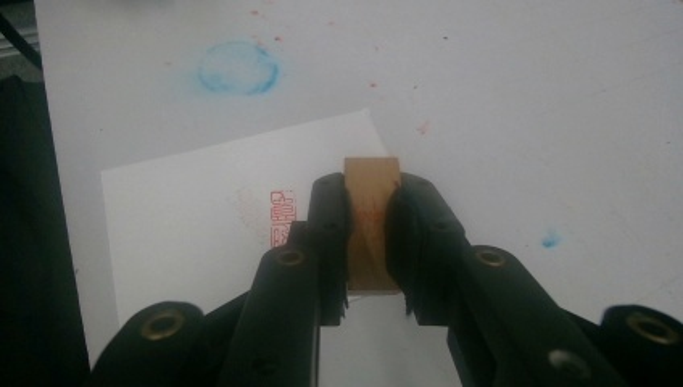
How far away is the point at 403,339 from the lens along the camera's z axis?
6.36 inches

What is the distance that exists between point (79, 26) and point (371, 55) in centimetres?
18.6

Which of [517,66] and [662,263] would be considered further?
[517,66]

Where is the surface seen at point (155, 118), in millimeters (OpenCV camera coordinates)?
(-105, -42, 197)

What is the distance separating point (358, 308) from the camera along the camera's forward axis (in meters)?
0.165

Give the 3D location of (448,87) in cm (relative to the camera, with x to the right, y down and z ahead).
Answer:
(7.2, -7.0, 23.4)

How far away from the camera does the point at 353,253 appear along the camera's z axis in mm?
94

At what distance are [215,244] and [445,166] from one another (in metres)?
0.134

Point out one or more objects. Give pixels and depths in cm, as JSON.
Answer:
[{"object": "small brown wooden stamp block", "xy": [371, 218], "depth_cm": 9.8}]

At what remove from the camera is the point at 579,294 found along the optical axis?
0.594 ft

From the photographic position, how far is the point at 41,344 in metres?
0.145

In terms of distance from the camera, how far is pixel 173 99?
204mm

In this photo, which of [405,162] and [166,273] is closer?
[166,273]

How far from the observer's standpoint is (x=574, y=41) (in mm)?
272

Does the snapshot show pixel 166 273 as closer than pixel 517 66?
Yes

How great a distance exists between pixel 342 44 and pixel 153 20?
12.5 centimetres

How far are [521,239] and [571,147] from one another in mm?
81

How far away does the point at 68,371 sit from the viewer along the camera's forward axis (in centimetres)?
14.2
